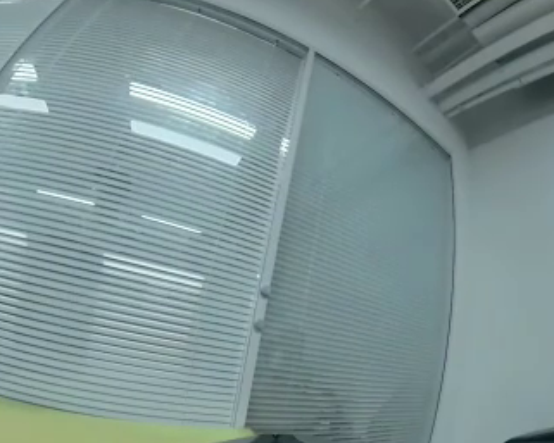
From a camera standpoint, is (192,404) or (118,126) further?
(118,126)

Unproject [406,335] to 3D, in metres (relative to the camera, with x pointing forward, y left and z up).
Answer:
(0.981, -0.571, -0.462)

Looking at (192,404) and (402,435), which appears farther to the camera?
(402,435)

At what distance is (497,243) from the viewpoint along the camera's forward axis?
1.294 m

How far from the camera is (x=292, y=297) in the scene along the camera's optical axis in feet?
2.657

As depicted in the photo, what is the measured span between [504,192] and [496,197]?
64 mm

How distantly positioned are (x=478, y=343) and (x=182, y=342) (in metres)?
1.491

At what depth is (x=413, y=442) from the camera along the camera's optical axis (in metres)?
0.838

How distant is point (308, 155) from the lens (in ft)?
3.342

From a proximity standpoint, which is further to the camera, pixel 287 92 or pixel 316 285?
pixel 287 92

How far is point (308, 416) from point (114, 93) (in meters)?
1.229

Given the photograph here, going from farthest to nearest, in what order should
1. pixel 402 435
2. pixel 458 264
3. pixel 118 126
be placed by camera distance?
pixel 458 264 → pixel 402 435 → pixel 118 126

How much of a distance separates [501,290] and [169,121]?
5.659 feet

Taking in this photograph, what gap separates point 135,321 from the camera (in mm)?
579

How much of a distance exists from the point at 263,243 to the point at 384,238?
555 mm

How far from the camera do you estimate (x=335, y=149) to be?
3.604 feet

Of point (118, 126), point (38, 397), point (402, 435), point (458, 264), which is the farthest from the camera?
point (458, 264)

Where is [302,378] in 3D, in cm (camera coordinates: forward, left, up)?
(72.9, -8.8, -50.0)

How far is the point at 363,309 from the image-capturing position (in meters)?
0.915

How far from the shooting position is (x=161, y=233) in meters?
0.687

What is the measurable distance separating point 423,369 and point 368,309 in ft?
1.562

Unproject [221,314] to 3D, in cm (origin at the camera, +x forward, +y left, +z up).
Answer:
(68.3, 15.7, -25.5)

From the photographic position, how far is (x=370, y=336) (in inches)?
35.14
